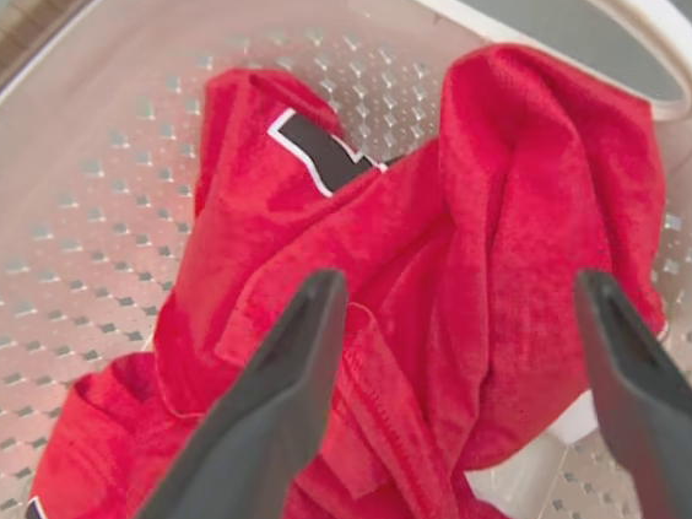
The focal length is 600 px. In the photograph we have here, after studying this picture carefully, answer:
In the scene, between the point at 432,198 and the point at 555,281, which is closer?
the point at 555,281

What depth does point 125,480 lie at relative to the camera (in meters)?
0.242

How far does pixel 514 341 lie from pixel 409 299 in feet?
0.118

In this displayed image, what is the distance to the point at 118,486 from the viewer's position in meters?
0.243

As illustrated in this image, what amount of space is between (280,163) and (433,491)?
0.125 metres

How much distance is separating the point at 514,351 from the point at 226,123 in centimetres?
13.6

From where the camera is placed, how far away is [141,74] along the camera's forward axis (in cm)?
21.4

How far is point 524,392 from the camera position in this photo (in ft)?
0.555

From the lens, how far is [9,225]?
210 millimetres

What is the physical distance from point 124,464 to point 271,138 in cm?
13.5

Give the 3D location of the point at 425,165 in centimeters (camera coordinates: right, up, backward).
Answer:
(2.5, 3.0, -19.1)

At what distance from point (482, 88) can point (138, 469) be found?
187 millimetres

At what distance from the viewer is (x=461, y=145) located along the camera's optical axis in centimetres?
16.1

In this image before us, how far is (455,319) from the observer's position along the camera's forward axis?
0.166 metres

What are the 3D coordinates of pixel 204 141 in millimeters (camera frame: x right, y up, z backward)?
(-53, 45, -243)

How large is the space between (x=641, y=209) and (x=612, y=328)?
0.083 m

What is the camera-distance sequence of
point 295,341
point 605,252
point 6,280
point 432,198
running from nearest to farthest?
point 295,341 → point 605,252 → point 432,198 → point 6,280

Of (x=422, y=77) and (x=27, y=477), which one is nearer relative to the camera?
(x=422, y=77)

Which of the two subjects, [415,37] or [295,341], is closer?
[295,341]

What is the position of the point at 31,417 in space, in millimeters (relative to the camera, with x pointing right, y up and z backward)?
(-120, -61, -261)

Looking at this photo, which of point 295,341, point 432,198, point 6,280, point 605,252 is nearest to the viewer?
point 295,341

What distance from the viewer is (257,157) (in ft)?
0.748

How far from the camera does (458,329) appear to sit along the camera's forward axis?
0.545 ft
